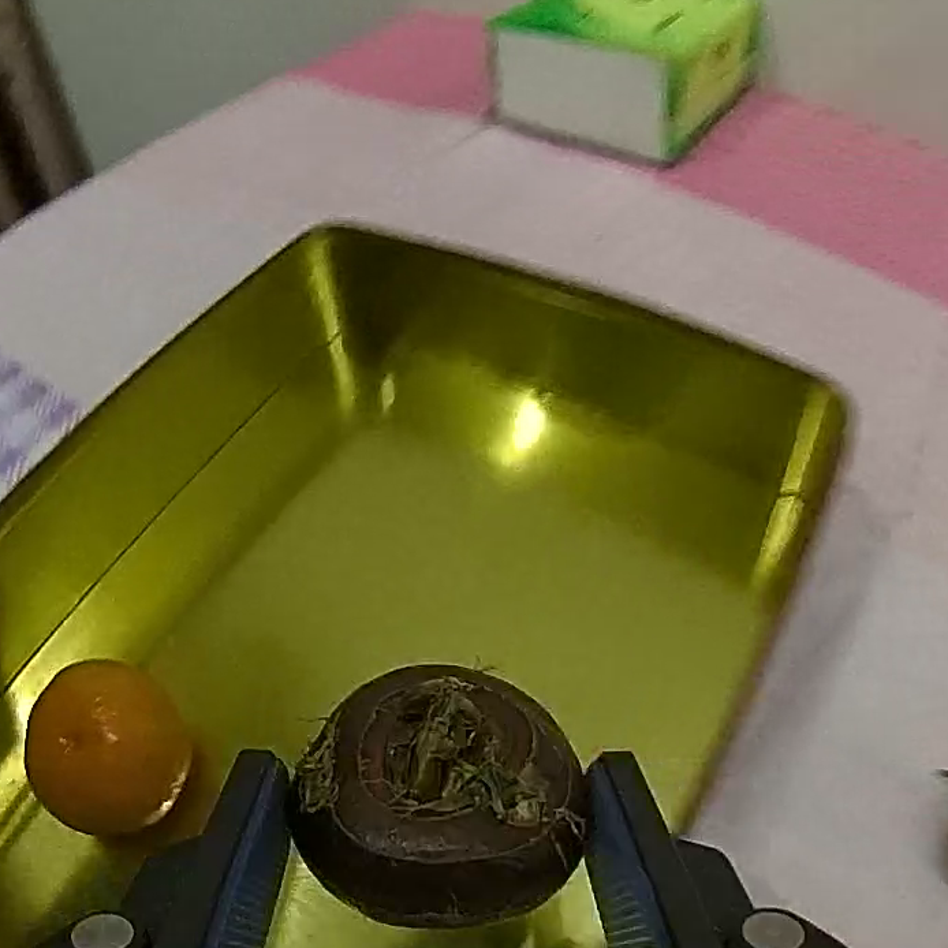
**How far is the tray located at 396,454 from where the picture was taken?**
25.5 cm

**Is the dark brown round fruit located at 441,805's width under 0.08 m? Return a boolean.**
true

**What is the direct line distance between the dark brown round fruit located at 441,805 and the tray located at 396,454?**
16.6 cm

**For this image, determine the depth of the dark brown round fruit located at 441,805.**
10.1 cm

